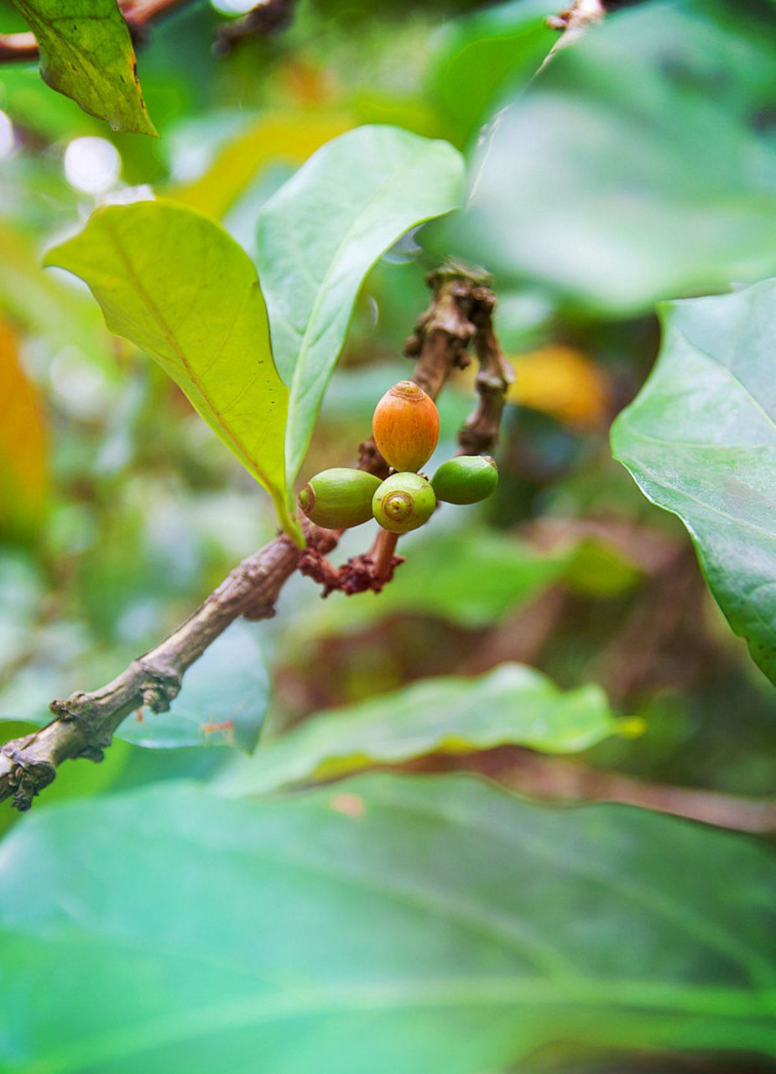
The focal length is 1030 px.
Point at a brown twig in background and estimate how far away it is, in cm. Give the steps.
Pixel: (486, 382)
Edges: (480, 452), (491, 291)
Size in the image = sqrt((491 - 480)^2 + (452 - 291)^2) = 161 px
True size: about 3.3 cm
Distance = focal length * true size / size in the image = 1030 * 3.3 / 161 = 21.1 cm
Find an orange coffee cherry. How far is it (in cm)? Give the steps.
Pixel: (406, 426)
Edges: (406, 380), (406, 471)
Size in the image = 471 - 380 = 91 px
True size: about 1.5 cm
Distance = focal length * true size / size in the image = 1030 * 1.5 / 91 = 17.0 cm
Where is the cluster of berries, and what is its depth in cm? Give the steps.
Pixel: (403, 486)
Edges: (306, 513), (488, 456)
Size in the image = sqrt((488 - 306)^2 + (513 - 456)^2) = 191 px
True size: about 3.1 cm
Distance = focal length * true size / size in the image = 1030 * 3.1 / 191 = 16.7 cm
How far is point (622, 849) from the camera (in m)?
0.28
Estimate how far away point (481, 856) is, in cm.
28.0
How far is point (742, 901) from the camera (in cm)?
27.1
